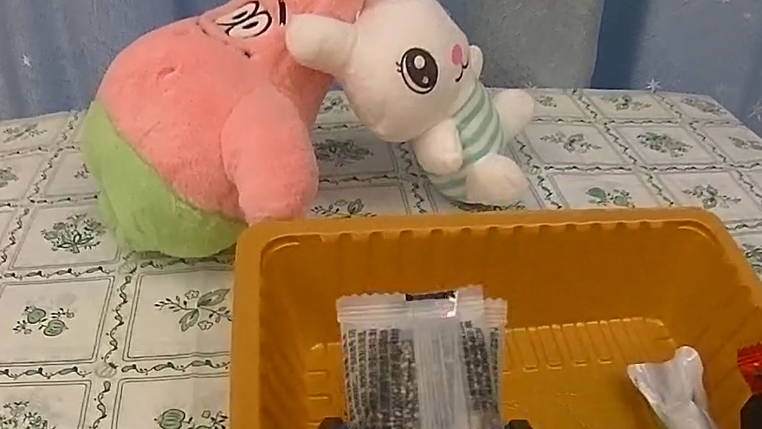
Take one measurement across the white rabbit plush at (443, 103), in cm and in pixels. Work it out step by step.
Real size: about 15.6 cm
Opposite edges: (356, 21), (526, 181)
Size in pixels = sqrt((526 - 356)^2 + (181 - 21)^2) = 233 px
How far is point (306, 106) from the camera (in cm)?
39.7
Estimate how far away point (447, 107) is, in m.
0.41
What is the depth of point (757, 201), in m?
0.51
